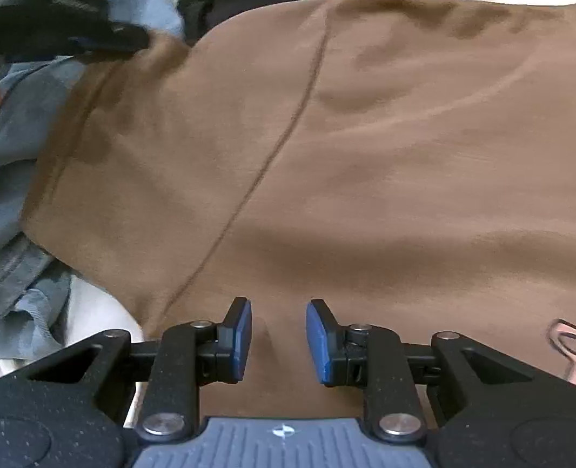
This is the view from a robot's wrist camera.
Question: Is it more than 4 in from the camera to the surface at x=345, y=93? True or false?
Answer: true

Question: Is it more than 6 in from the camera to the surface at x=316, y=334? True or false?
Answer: false

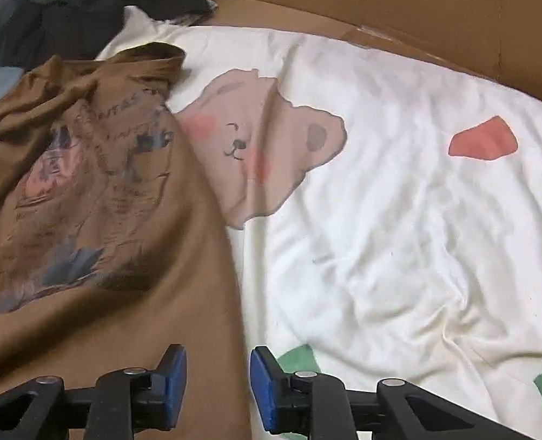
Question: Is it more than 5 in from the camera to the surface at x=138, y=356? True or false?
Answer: true

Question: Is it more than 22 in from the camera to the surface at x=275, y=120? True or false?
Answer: false

